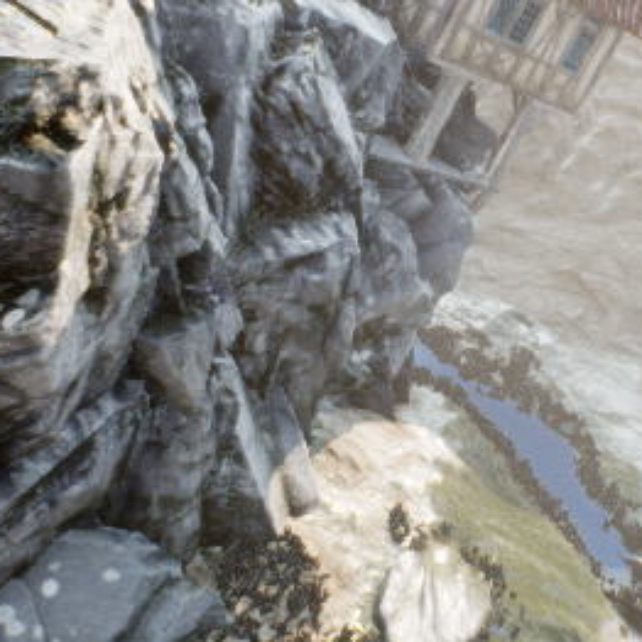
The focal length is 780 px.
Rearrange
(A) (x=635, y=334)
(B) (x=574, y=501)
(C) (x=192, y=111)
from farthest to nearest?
(A) (x=635, y=334) > (B) (x=574, y=501) > (C) (x=192, y=111)

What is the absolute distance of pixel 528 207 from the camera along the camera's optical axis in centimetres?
4023

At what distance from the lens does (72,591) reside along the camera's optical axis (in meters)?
10.5

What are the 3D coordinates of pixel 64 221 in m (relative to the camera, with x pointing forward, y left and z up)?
(6.77, 1.96, 0.84)

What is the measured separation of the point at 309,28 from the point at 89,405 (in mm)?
8557

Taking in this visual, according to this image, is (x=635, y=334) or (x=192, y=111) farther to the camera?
(x=635, y=334)

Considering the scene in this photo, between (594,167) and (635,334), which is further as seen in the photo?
(594,167)

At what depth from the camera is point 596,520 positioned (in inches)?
899

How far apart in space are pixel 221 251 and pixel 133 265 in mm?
2170

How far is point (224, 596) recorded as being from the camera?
12566 mm

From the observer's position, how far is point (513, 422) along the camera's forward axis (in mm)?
26169

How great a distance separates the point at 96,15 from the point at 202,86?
191 inches

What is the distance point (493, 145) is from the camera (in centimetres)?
2364

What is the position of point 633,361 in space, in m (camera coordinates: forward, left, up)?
(32.26, -13.52, -1.74)

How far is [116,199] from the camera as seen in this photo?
25.6 feet

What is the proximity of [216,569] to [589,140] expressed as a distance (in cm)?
3907

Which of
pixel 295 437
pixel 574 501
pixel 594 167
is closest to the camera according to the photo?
pixel 295 437

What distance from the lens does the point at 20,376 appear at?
7.85m

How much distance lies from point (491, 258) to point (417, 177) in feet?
46.6

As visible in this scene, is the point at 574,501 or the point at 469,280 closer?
the point at 574,501

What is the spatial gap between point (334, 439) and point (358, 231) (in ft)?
14.9

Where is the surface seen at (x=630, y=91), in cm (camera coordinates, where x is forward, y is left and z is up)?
(5057, -2168, 1609)

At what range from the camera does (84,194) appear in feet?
23.2
